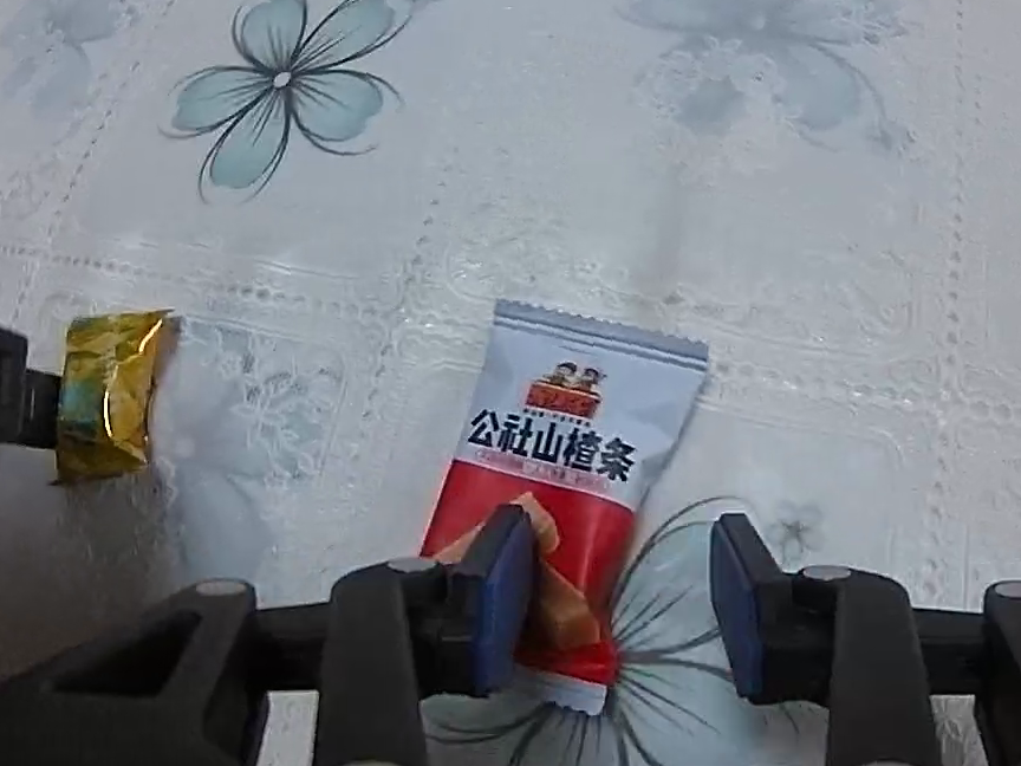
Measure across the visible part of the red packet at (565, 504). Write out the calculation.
Actual size ≈ 4.0 cm
Opposite edges: (449, 470), (632, 525)
Size in pixels = sqrt((632 - 449)^2 + (525 - 470)^2) = 191 px
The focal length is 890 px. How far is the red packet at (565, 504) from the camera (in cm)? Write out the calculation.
Depth = focal length * actual size / size in pixels = 890 * 4.0 / 191 = 18.6 cm
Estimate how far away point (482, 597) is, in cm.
10.3
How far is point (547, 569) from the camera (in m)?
0.165
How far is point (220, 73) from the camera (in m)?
0.242
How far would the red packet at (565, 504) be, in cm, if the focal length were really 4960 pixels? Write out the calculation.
Depth = focal length * actual size / size in pixels = 4960 * 4.0 / 191 = 103.9 cm
